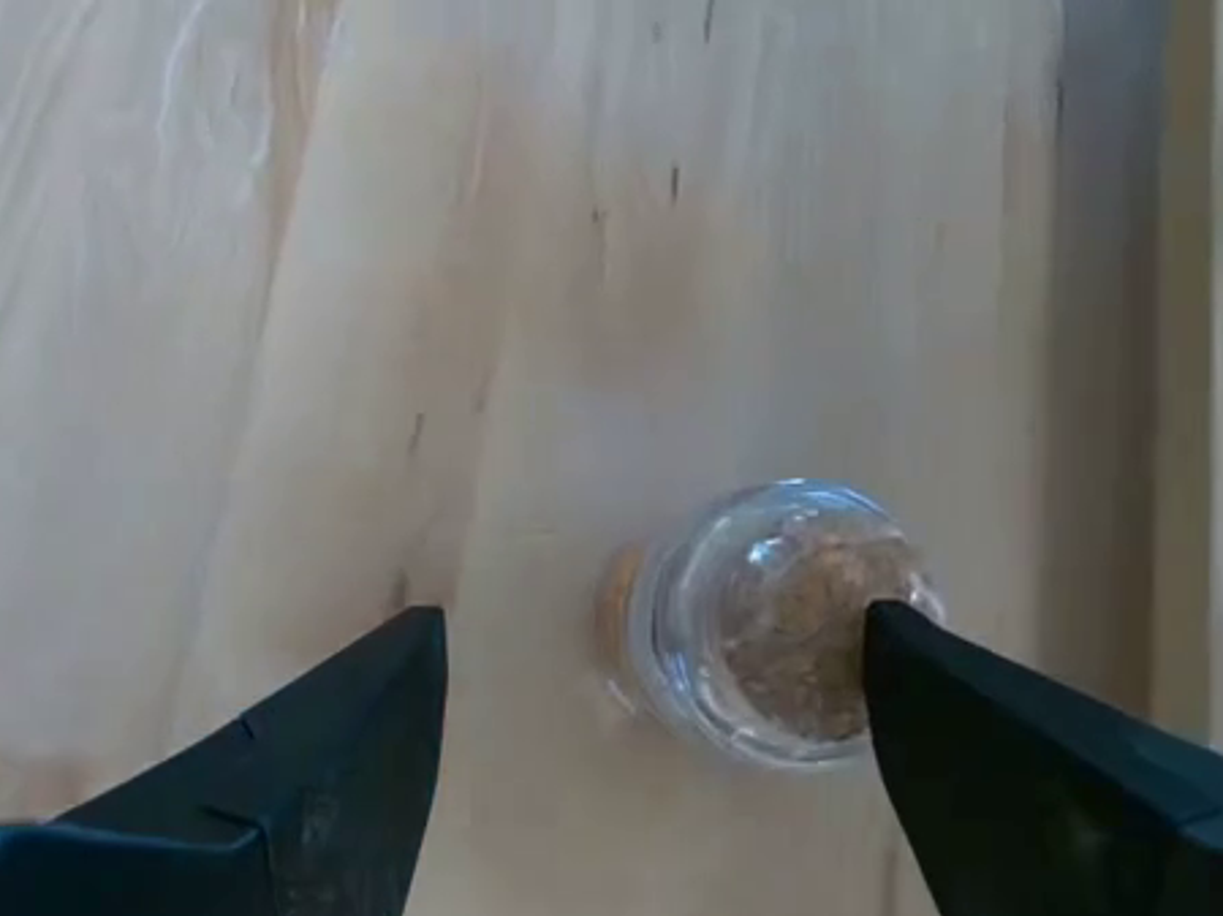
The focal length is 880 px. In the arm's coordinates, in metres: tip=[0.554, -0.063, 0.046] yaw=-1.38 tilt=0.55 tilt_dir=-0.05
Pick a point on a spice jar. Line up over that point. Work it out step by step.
Spice jar: at (735, 599)
Spot straight below the gripper: (611, 641)
Offset right in the image ≈ 0.011 m
Offset up in the image ≈ 0.006 m
Image right, in the arm's axes = (cos(yaw), sin(yaw)) = (cos(-1.38), sin(-1.38)) = (0.190, -0.982)
Image up, in the arm's axes = (-sin(yaw), cos(yaw)) = (0.982, 0.190)
Move = offset right · image right + offset up · image up = 0.011 · (0.190, -0.982) + 0.006 · (0.982, 0.190) = (0.008, -0.010) m
Goal = tip + move = (0.554, -0.063) + (0.008, -0.010) = (0.562, -0.073) m
Length of the move = √(0.008² + (-0.010)²) = 0.013 m
Lined up already (within 0.02 m)? 0.013 < 0.02, so yes
